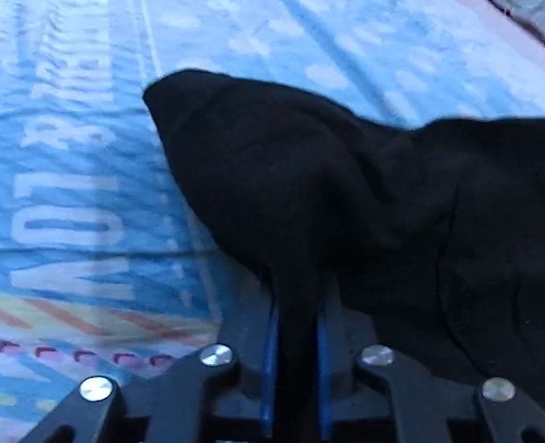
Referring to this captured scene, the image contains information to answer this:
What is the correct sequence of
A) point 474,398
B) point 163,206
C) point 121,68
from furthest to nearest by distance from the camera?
1. point 121,68
2. point 163,206
3. point 474,398

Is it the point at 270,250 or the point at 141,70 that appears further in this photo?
the point at 141,70

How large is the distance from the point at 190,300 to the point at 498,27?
2.560ft

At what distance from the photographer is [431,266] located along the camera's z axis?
0.16 m

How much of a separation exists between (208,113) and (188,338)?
0.270ft

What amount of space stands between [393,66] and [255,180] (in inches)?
9.46

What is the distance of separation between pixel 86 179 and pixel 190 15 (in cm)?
18.1

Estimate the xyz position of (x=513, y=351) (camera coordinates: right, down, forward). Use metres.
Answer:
(0.109, 0.063, 0.149)

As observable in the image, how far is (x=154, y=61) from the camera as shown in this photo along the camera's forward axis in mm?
219

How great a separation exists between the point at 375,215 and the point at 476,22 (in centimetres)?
63.7

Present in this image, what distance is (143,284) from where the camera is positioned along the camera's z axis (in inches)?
5.52

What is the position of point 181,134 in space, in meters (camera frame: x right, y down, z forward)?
(-0.035, -0.032, 0.142)

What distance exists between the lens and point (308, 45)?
0.935ft

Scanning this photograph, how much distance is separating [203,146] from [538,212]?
0.18 metres

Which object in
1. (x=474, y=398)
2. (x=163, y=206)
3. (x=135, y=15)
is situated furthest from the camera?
(x=135, y=15)

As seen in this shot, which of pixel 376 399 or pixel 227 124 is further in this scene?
pixel 227 124

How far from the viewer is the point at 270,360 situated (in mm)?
82

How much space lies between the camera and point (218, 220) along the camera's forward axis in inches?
5.19

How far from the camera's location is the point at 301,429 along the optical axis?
4.23 inches

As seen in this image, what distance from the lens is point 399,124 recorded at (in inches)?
9.84

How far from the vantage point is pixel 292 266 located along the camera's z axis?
114 millimetres

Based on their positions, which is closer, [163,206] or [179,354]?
[179,354]

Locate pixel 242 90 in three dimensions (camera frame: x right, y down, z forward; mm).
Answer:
(-12, -49, 142)
